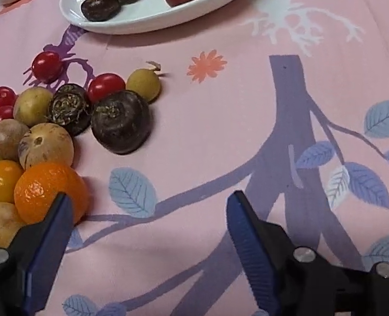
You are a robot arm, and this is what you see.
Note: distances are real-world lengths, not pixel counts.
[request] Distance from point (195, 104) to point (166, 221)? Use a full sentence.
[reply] distance from point (166, 221) to point (195, 104) is roughly 0.086 meters
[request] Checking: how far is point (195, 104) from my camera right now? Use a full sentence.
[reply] Looking through the camera, point (195, 104) is about 0.210 meters away.
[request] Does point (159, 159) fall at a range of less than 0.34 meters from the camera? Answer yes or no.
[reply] yes
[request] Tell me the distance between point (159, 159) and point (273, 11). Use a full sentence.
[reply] The straight-line distance between point (159, 159) and point (273, 11) is 0.172 meters.
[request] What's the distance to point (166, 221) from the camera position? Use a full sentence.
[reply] The z-distance from the camera to point (166, 221) is 0.172 meters.
